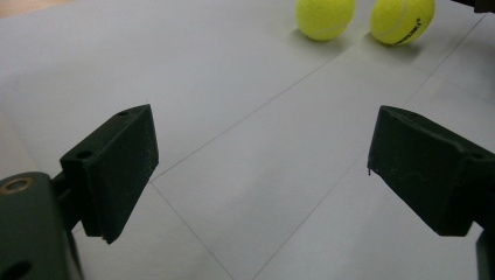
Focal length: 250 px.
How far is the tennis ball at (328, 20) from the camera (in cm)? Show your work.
True size ≈ 5.9 cm
Edge pixels: (297, 20), (350, 20)
Apparent size = 350 − 297 = 53 px
Distance = focal length × true size ÷ apparent size = 250 × 5.9 ÷ 53 = 27.8 cm
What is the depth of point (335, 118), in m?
0.23
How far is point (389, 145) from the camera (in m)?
0.08
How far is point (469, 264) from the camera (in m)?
0.16
